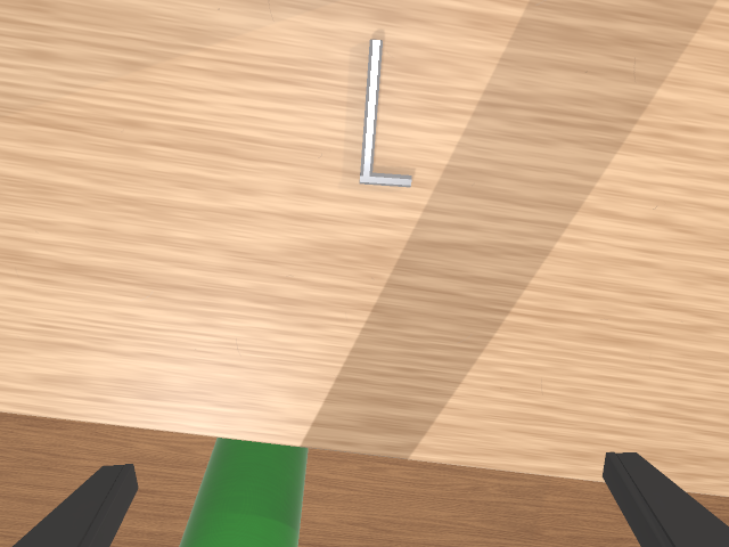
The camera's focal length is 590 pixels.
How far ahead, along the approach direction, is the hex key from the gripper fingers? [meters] 0.17 meters.
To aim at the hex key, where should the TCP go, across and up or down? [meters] 0.00 meters to the right, then 0.05 meters up.
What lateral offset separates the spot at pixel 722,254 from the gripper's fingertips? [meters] 0.17 meters to the right.
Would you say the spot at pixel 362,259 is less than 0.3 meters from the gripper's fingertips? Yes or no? Yes.
